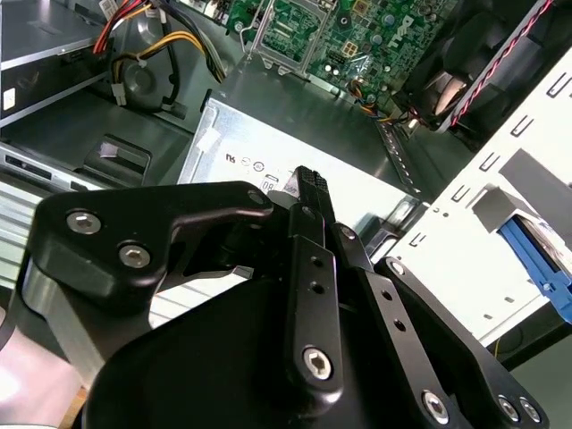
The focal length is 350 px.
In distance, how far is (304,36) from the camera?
293 millimetres

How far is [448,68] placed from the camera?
215 mm

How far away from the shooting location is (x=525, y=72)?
168 mm

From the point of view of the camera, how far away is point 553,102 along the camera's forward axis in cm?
16.5

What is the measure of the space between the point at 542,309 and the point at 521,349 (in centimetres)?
29.1

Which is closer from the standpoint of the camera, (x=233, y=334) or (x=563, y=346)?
(x=233, y=334)

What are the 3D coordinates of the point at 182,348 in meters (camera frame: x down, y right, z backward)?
(0.024, -0.018, -0.063)

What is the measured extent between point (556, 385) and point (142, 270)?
215.0cm

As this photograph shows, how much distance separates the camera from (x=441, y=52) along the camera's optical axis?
0.24m

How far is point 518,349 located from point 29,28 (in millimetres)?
2165

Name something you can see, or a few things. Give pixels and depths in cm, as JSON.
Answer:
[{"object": "disk", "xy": [538, 261], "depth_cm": 31.0}]

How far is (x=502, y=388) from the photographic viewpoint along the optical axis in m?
0.08

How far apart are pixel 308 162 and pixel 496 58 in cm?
10.5

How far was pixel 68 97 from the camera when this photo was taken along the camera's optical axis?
1.004ft

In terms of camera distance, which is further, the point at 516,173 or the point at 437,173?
the point at 516,173

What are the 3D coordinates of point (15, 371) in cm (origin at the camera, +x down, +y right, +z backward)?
(17.3, -29.4, -38.2)

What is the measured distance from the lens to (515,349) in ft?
5.71

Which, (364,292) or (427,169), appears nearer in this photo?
(364,292)
